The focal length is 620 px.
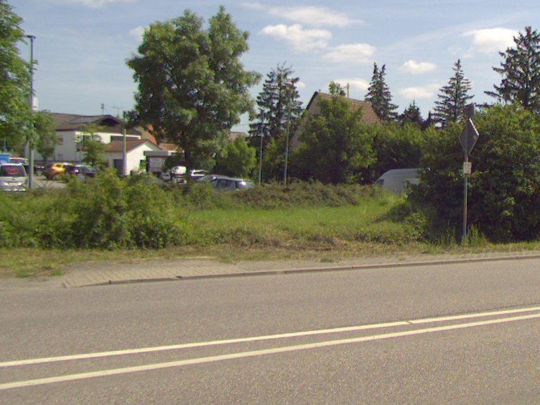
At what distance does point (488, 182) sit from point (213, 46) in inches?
495

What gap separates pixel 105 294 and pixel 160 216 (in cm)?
761

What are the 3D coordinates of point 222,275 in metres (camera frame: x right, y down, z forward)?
(-0.69, 1.05, 9.53)

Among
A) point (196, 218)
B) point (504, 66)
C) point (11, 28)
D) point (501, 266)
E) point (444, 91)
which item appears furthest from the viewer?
point (444, 91)

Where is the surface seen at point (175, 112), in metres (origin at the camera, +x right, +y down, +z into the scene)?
(-3.61, -3.39, 25.13)

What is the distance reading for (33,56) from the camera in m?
22.0

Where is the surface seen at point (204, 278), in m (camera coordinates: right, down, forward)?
(-0.91, 1.07, 9.32)

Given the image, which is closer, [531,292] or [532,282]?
[531,292]

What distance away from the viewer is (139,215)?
1540cm

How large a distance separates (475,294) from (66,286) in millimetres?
5499

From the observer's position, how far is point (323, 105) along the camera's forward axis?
38912mm

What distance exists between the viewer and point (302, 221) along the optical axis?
19045 mm

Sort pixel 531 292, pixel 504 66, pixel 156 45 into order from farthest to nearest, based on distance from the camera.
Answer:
pixel 504 66, pixel 156 45, pixel 531 292

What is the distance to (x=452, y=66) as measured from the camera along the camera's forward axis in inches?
2727

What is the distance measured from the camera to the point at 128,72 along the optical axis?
87.5 ft

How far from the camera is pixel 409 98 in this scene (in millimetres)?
71559

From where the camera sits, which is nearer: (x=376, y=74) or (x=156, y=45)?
(x=156, y=45)

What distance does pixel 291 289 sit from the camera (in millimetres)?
8468

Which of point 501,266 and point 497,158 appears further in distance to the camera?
point 497,158

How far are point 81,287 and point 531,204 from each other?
15.3 m

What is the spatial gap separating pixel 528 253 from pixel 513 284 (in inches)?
161

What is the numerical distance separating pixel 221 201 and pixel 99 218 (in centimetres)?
1149

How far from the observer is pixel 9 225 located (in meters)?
14.5
